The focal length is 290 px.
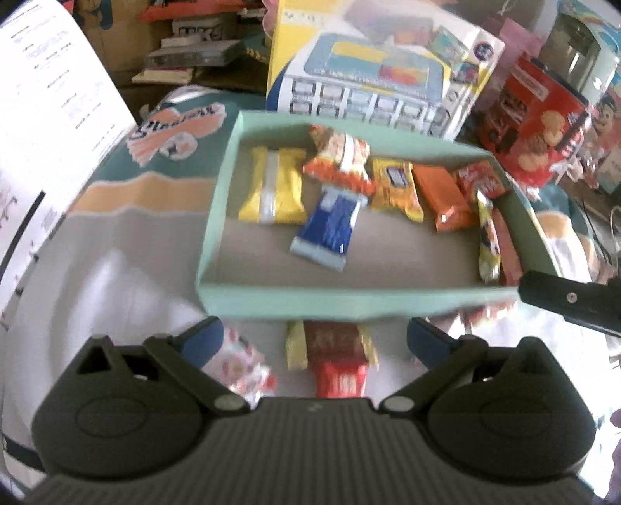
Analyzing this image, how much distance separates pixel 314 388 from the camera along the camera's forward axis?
0.213 metres

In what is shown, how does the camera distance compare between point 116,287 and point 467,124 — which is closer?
point 116,287

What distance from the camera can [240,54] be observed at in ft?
1.546

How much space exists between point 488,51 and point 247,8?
486 millimetres

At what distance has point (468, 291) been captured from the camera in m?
0.222

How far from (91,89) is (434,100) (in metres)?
0.521

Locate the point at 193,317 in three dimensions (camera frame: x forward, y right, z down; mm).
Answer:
(230, -104, 58)

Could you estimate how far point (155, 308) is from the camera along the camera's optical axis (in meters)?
0.226

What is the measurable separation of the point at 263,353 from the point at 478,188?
13.89 inches

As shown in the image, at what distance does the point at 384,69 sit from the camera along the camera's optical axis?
13.14 inches

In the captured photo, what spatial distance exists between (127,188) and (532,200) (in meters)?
0.643

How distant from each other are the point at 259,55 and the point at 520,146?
1.608ft

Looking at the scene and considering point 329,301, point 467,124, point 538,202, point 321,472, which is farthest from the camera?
point 467,124

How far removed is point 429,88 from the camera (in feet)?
1.145

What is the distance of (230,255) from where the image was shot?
10.59 inches

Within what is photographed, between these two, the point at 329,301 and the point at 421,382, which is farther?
the point at 329,301

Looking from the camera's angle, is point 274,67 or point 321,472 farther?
point 274,67

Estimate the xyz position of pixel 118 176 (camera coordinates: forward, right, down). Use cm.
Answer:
(31.0, -25.8, -9.7)

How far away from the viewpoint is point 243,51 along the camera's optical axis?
0.472m

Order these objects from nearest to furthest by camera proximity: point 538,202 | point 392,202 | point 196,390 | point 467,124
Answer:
point 196,390, point 392,202, point 538,202, point 467,124

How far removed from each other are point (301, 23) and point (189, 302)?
0.349 m

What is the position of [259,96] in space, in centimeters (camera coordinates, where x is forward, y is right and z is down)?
(45.4, -9.6, -26.9)

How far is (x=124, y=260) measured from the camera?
0.802 ft
